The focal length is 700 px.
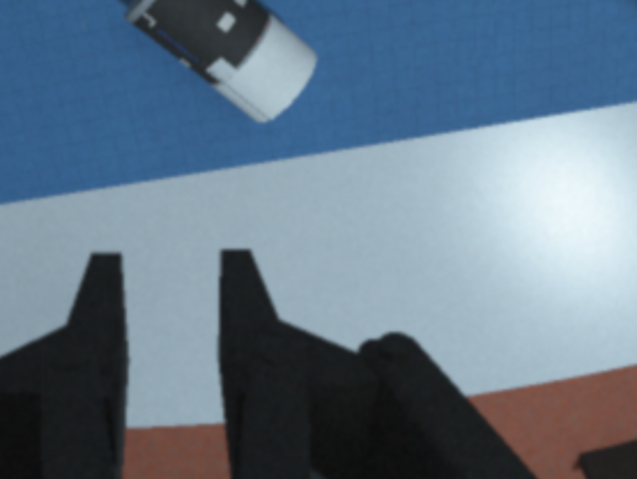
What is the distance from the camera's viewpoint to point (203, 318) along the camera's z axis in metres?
0.323

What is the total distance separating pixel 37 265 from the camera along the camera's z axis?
29.3 cm

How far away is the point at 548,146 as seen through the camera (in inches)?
11.96

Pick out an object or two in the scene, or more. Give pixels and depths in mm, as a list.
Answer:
- battery (221, 35): 218 mm

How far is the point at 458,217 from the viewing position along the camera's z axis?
31.6 centimetres

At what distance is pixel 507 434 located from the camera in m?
1.919

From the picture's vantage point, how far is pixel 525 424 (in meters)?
1.912

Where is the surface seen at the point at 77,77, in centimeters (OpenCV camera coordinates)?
(-9.1, -6.1, 24.8)

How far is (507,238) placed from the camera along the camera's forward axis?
0.327 meters

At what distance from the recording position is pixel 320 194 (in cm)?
29.7

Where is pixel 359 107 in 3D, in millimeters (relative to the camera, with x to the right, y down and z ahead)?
(17, -52, 276)
